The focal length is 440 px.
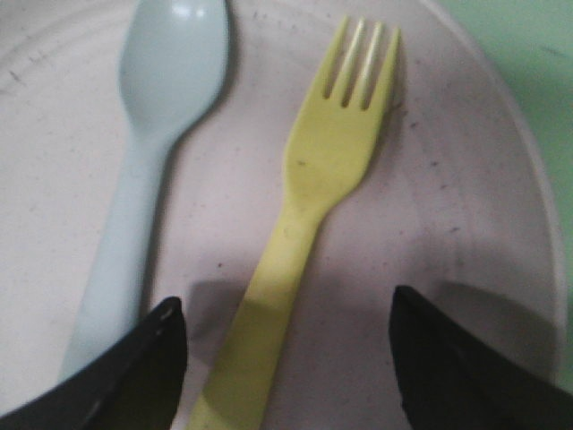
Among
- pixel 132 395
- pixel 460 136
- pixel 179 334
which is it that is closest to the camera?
pixel 132 395

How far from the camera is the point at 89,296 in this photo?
0.420 feet

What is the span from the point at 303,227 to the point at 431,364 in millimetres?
52

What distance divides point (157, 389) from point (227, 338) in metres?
0.038

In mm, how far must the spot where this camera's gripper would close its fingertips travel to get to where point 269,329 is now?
11

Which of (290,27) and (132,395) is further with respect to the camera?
(290,27)

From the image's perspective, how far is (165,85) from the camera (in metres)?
0.136

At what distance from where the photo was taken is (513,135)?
116 mm

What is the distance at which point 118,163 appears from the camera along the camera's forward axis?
13.8 centimetres

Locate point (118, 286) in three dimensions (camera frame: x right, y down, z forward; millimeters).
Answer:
(-48, 24, 129)

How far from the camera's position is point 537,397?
0.218ft

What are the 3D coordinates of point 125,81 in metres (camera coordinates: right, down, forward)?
(-0.049, -0.038, 0.136)

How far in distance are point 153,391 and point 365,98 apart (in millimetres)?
95

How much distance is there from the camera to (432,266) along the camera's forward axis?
13.3 centimetres

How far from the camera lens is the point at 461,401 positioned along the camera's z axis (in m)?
0.074

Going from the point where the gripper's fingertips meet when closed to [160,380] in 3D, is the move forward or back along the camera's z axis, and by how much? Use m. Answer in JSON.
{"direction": "back", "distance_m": 0.025}

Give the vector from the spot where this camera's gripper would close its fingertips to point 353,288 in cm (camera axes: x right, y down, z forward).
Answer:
(1.8, -0.6, 1.7)

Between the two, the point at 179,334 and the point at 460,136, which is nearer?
the point at 179,334

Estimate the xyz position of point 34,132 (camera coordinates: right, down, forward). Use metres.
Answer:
(-0.078, -0.023, 0.139)

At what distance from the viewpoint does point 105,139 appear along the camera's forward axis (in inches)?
5.45

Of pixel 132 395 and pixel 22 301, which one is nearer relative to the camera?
pixel 132 395

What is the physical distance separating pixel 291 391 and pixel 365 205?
0.195 ft

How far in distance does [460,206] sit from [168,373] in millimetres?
92

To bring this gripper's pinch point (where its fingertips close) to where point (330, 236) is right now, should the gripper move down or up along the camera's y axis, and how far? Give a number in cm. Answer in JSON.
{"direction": "up", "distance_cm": 2.2}

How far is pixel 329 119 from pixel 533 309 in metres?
0.074

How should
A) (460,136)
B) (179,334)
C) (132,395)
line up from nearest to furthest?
(132,395), (179,334), (460,136)

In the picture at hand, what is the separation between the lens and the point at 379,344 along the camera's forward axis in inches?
5.18
